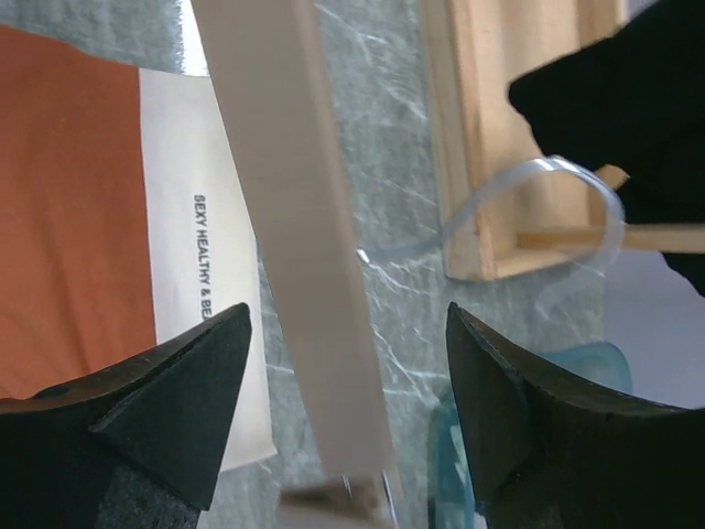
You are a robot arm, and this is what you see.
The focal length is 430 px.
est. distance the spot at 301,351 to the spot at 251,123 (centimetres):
7.1
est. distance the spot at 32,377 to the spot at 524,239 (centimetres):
43.5
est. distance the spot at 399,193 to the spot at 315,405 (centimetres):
27.8
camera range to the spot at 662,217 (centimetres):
36.6
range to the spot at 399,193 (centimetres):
39.9
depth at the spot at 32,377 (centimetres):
27.4
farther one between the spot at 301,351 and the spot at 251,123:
spot at 301,351
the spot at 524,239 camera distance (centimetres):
45.6
